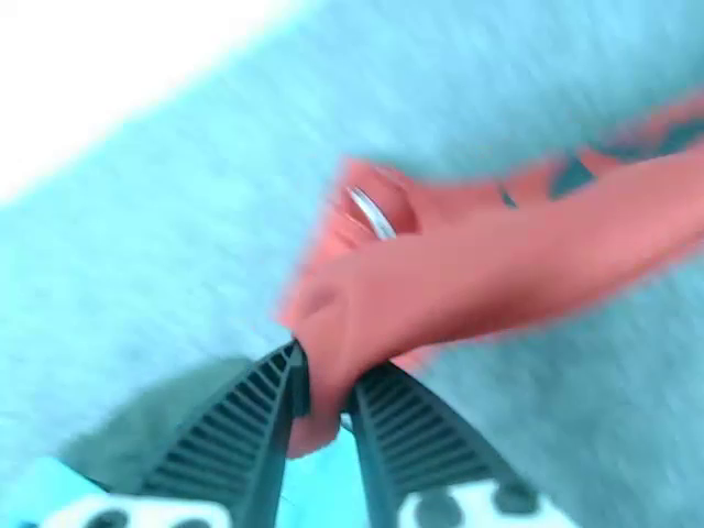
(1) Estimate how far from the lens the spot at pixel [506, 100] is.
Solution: 33.5cm
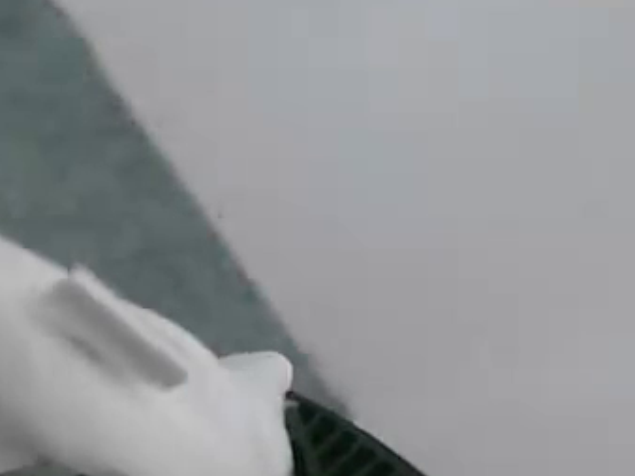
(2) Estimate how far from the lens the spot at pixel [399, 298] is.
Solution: 59.7cm
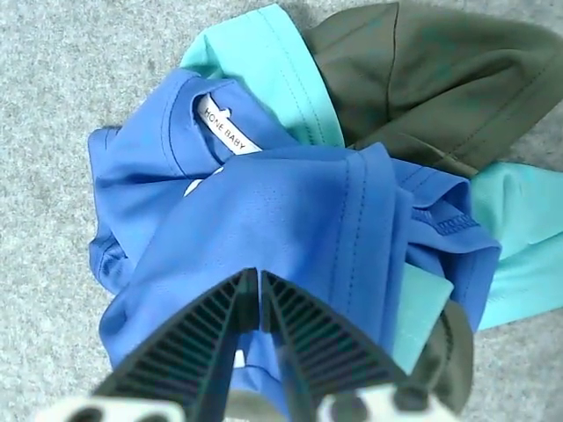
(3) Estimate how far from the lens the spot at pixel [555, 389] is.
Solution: 23.3cm
